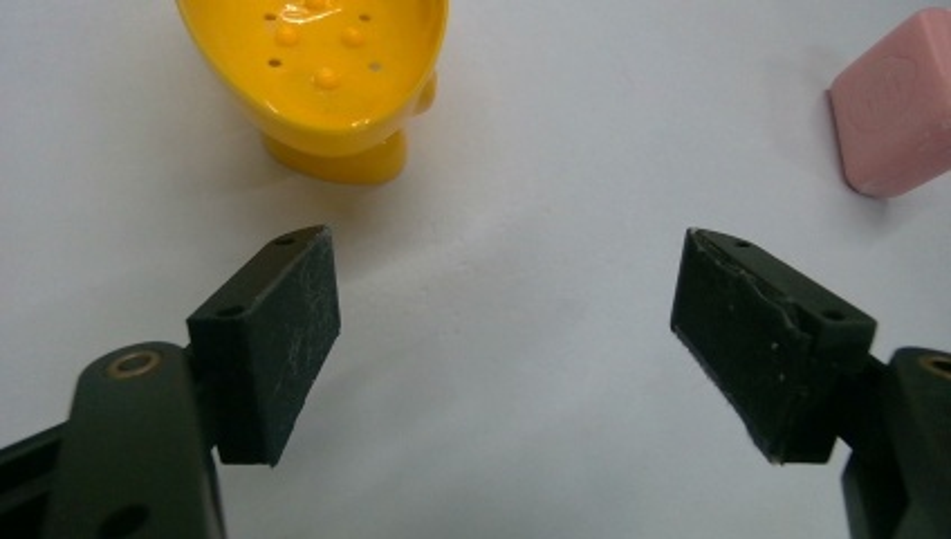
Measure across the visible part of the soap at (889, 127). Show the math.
Actual span ≈ 8.0 cm
Endpoints: (889, 34), (889, 196)
Span in pixels = 196 - 34 = 162 px
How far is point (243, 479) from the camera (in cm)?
12.6
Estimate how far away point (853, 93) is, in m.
0.246
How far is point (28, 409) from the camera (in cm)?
12.1
